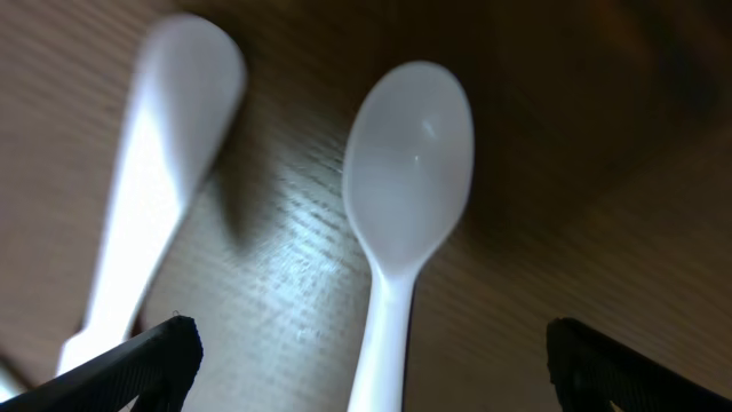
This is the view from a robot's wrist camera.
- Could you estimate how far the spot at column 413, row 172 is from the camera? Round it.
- It's 10 centimetres away.
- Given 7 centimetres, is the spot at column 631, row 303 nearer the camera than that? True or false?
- False.
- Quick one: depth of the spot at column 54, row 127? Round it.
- 10 centimetres from the camera.
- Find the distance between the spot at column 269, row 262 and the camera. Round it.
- That's 12 centimetres.
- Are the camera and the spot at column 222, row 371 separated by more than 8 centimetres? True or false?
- True.
